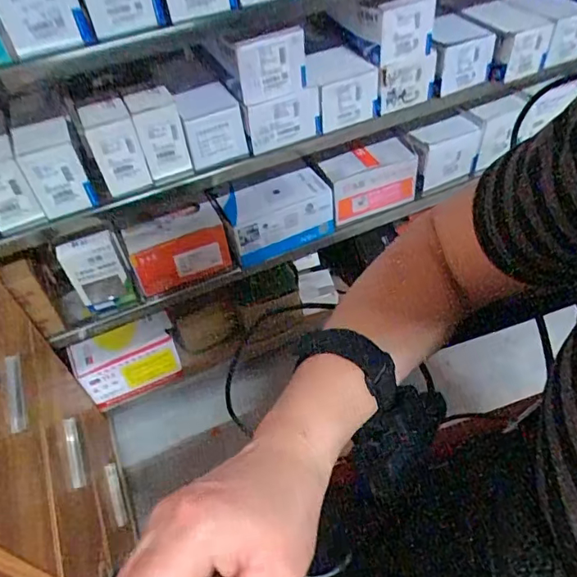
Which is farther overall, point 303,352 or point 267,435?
point 303,352

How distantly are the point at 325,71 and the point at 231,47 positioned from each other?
15.6 cm

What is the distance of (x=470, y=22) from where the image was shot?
2.660 ft

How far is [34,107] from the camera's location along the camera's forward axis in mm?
714

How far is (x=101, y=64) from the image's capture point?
69.4cm

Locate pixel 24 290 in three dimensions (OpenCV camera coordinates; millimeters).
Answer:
(-409, 3, 783)

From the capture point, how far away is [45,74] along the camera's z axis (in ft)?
2.15

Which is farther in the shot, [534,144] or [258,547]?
[534,144]

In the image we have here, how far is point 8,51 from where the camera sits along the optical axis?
0.60 metres

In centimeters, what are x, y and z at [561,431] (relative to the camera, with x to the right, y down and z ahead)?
(12.8, 6.7, 23.7)

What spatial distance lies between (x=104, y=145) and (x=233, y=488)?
2.024 ft

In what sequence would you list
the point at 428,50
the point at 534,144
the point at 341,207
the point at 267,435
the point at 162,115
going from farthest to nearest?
the point at 341,207 → the point at 428,50 → the point at 162,115 → the point at 534,144 → the point at 267,435

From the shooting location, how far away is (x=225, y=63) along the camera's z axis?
0.73 metres

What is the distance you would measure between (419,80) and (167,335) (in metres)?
0.65

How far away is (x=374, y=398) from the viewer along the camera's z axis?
0.955 ft

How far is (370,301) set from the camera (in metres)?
0.34

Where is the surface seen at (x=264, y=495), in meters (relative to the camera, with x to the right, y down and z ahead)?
(-0.010, 0.087, 0.211)

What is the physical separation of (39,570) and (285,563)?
408 mm

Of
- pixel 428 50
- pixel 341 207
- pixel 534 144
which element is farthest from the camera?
pixel 341 207

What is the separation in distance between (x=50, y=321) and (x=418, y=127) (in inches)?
29.31

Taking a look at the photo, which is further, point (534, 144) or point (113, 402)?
point (113, 402)

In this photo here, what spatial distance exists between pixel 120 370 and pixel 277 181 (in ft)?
1.55

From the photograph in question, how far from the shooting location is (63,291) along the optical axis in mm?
833
